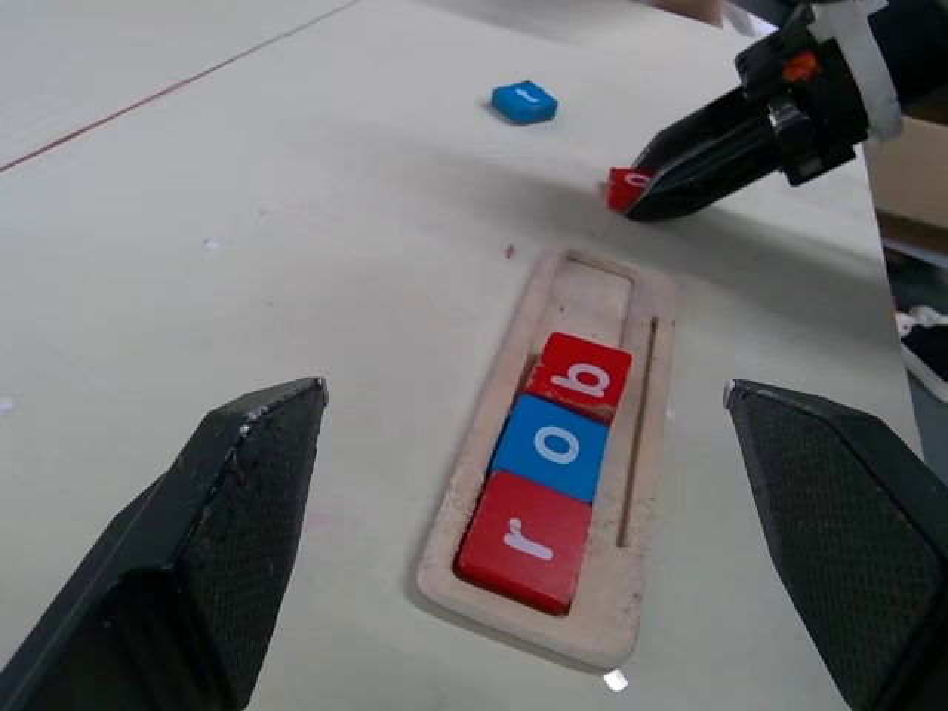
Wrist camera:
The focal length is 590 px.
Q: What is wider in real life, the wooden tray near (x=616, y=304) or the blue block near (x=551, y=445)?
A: the wooden tray
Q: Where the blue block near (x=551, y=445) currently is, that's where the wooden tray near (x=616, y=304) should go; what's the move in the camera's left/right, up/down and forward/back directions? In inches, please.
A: 1.4 inches to the left, 1.9 inches down and 2.3 inches back
